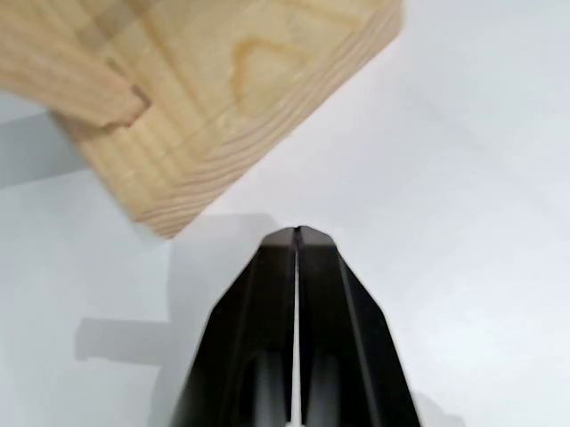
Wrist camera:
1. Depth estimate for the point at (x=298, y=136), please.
137 millimetres
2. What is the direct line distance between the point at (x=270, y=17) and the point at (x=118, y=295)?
147 millimetres
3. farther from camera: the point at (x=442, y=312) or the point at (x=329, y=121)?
the point at (x=329, y=121)
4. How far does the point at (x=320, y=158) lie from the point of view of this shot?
133 millimetres
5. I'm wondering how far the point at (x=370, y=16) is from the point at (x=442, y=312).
127 millimetres
